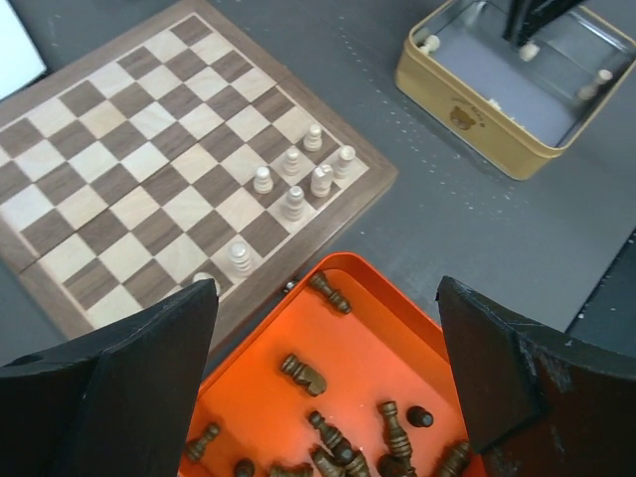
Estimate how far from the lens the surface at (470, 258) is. 35.8 centimeters
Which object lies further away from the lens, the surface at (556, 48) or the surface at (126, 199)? the surface at (556, 48)
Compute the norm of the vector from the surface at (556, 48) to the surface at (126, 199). 48.5 centimeters
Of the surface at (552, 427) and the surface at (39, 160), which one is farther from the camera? the surface at (39, 160)
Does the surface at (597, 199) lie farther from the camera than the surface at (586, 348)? yes
